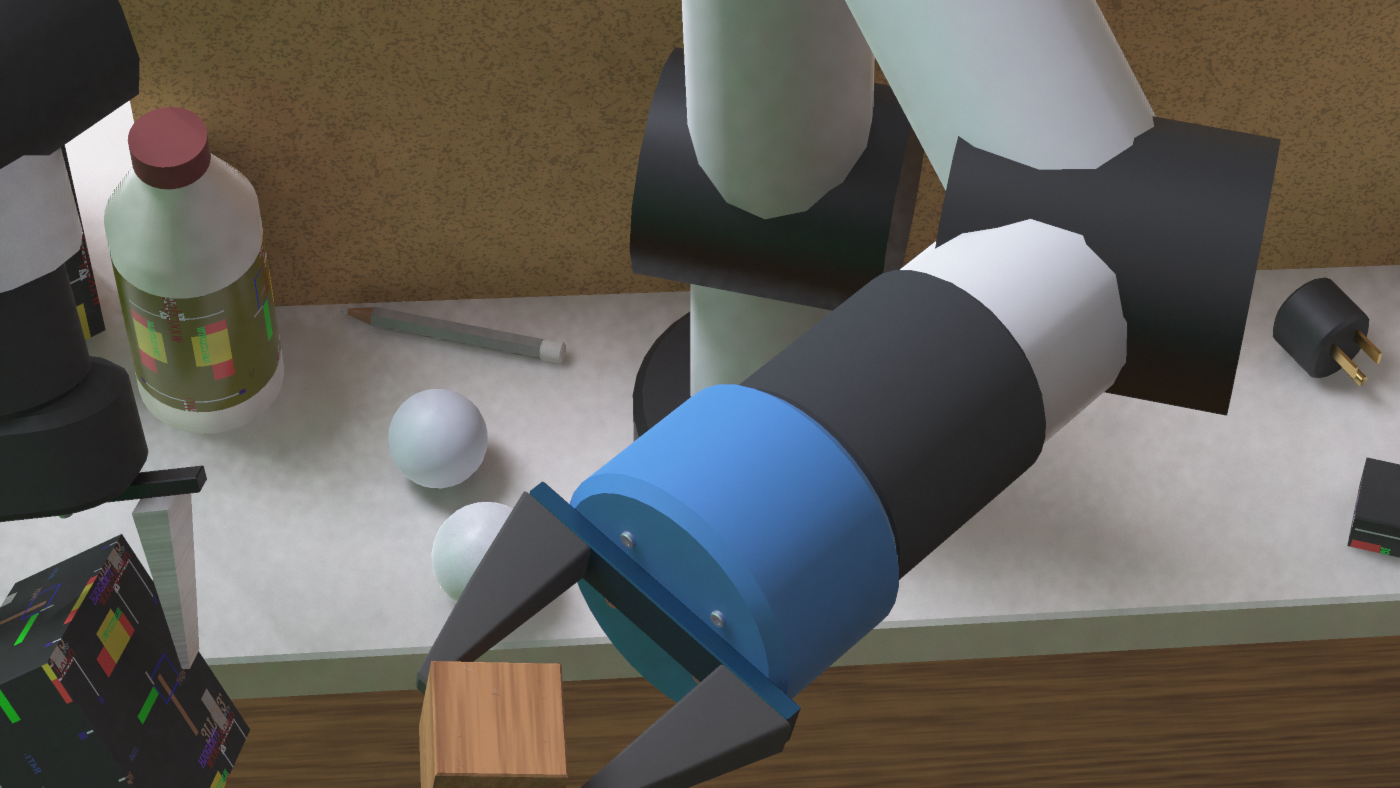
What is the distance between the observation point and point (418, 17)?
1343 mm

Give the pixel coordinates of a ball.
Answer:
(438, 438)

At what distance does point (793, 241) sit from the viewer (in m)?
1.267

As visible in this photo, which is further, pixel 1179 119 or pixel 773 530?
pixel 1179 119

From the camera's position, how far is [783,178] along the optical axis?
1244 millimetres

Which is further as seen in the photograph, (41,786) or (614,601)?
(41,786)

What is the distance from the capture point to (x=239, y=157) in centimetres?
140.4

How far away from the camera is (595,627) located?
1387mm

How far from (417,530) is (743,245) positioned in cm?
21.9

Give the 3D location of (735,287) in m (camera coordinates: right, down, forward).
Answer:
(0.013, -0.039, 1.295)

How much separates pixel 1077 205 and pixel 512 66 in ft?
1.261

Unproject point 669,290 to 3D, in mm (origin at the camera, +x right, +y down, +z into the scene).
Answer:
(-13, -43, 1486)

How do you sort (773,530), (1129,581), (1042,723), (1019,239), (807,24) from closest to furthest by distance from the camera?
(773,530), (1019,239), (807,24), (1129,581), (1042,723)

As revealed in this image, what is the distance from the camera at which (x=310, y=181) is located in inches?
55.82

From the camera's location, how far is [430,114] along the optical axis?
1389 millimetres

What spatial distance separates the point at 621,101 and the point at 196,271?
17.8 centimetres

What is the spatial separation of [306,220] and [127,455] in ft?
0.872

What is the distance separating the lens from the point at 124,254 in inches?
53.64

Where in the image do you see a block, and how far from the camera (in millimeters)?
(493, 726), 924 millimeters
